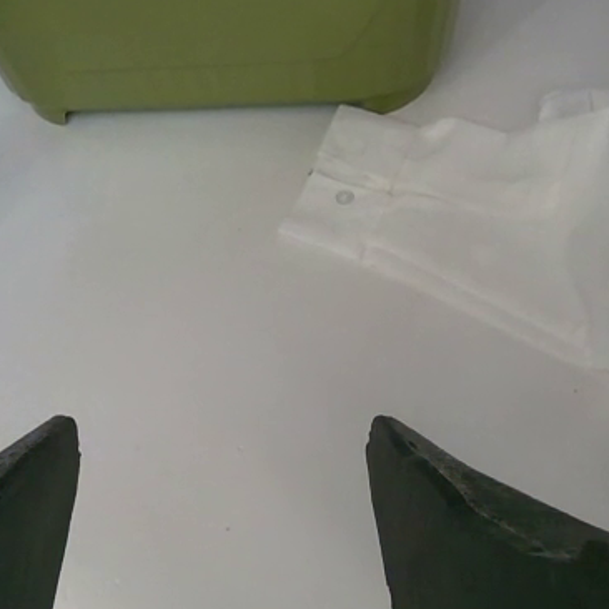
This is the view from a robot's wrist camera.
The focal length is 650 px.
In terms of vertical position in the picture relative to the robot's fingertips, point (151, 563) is further down.
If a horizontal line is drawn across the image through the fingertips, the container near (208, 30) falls above it.
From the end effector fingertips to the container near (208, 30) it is 31.6 centimeters.
